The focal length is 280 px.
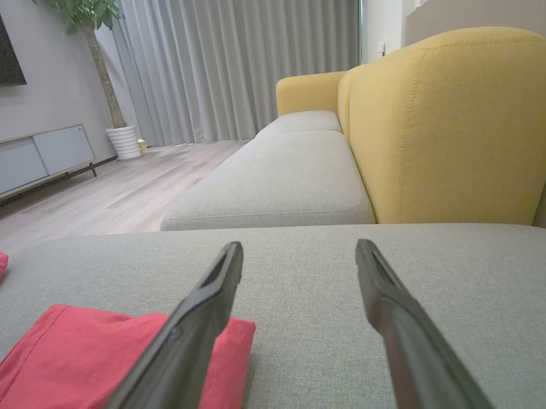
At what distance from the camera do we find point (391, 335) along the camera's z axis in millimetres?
70

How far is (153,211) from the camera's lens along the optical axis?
179.0 centimetres

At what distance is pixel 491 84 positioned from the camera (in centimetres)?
45.7

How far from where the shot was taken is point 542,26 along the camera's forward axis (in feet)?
1.723

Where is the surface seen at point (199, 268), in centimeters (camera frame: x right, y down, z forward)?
(-10.5, 9.3, 40.9)

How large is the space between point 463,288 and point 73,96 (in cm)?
382.2

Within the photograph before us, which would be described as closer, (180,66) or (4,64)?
(4,64)

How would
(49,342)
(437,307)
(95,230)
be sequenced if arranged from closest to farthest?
(49,342) → (437,307) → (95,230)

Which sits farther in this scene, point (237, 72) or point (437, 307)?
point (237, 72)

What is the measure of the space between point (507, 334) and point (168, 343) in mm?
313

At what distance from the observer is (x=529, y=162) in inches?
19.10

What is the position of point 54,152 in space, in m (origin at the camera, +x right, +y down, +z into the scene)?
(-1.808, -0.428, 2.466)

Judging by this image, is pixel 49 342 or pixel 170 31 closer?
pixel 49 342

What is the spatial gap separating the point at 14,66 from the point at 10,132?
544mm

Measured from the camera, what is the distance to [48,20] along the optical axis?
286.8cm

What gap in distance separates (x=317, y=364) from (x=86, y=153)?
3.145 metres

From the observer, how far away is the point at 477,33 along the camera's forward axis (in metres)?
0.471

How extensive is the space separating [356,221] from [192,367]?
631 millimetres

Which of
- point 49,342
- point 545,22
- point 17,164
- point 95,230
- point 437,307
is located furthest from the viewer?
point 17,164

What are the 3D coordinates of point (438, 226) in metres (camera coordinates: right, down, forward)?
(0.287, 0.038, 0.463)

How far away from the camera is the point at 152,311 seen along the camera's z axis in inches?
13.21

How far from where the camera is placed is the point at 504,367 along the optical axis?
20.8 cm

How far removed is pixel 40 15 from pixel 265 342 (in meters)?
3.837
